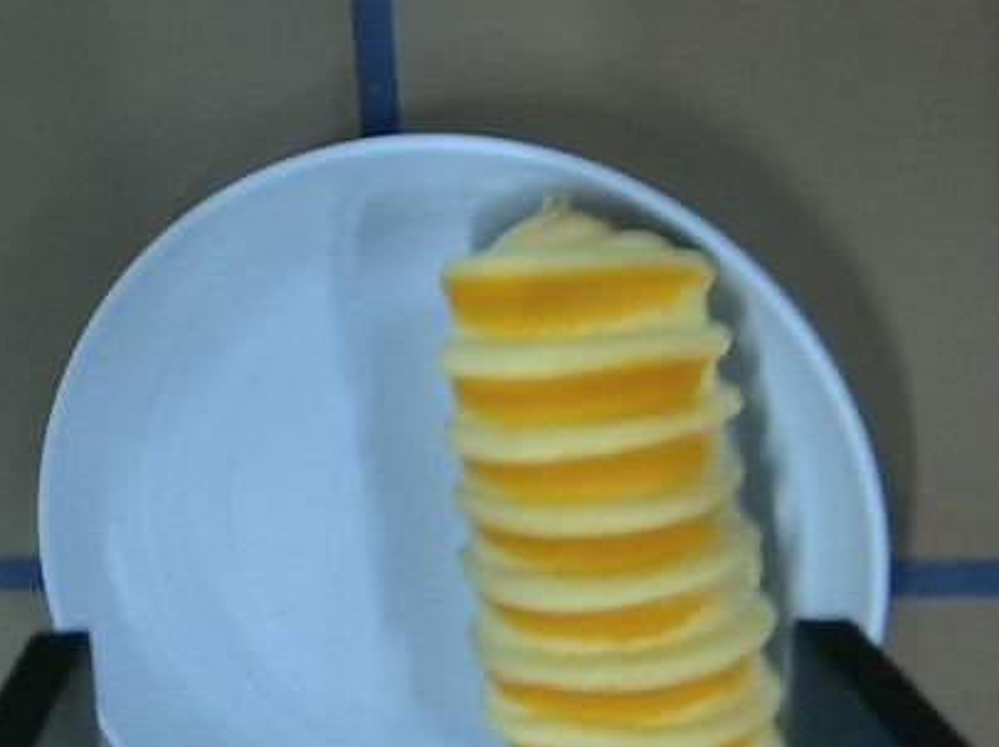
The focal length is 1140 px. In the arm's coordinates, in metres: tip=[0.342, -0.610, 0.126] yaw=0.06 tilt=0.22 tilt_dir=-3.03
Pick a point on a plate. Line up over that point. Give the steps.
Plate: pixel (250, 521)
Spot straight below the gripper: (497, 465)
Offset right in the picture ≈ -0.070 m
Offset up in the picture ≈ -0.032 m
Picture right, in the arm's axes = (cos(yaw), sin(yaw)) = (cos(0.06), sin(0.06)) = (0.998, 0.060)
Picture up, in the arm's axes = (-sin(yaw), cos(yaw)) = (-0.060, 0.998)
Move = offset right · picture right + offset up · picture up = -0.070 · (0.998, 0.060) + (-0.032) · (-0.060, 0.998) = (-0.068, -0.036) m
Goal = tip + move = (0.342, -0.610) + (-0.068, -0.036) = (0.274, -0.646) m
Length of the move = √((-0.068)² + (-0.036)²) = 0.077 m
Lined up to begin with (within 0.02 m)? 0.077 ≥ 0.02, so no
